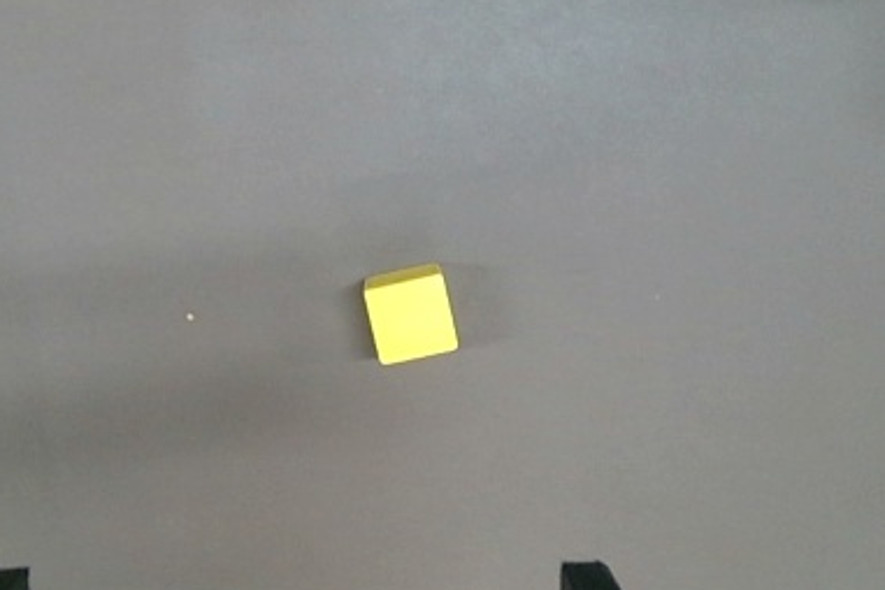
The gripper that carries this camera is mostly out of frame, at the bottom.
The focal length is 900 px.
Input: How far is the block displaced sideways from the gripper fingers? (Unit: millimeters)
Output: 47 mm right.
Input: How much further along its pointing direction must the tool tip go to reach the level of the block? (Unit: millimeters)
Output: 394 mm.
